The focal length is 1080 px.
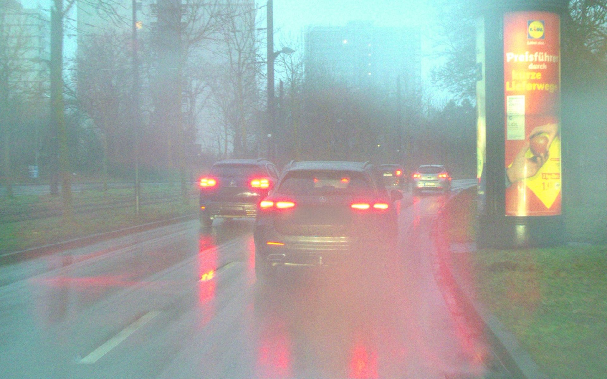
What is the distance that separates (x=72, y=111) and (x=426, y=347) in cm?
1202

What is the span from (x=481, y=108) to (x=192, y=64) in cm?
1602

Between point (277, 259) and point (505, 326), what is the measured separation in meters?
3.88

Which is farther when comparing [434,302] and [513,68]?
[513,68]

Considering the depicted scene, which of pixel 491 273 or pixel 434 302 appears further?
pixel 491 273

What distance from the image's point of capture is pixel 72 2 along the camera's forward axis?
22.6 metres

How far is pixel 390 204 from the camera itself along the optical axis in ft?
43.2

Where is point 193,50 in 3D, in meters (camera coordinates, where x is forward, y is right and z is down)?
(33.23, -3.33, -4.13)

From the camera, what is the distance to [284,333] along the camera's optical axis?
518 inches

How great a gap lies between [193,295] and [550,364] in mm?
5882

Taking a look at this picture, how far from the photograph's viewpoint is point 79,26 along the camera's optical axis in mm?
21582

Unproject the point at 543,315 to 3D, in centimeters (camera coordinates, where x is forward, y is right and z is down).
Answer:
(1043, 233, 124)

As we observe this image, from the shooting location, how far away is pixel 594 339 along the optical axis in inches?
352

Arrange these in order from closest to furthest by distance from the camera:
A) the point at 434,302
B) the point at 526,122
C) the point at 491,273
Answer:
the point at 434,302
the point at 491,273
the point at 526,122

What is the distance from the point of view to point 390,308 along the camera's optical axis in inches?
515

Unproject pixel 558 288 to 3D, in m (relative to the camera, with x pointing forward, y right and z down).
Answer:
(12.21, 2.90, 1.16)

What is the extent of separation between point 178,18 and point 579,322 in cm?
2423

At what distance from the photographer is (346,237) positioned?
13.1 m

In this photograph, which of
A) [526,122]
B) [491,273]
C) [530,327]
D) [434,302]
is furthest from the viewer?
[526,122]

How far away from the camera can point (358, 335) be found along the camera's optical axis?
1308cm

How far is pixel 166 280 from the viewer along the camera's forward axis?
43.2ft

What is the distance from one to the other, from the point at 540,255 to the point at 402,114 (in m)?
4.14

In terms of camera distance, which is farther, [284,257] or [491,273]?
[491,273]
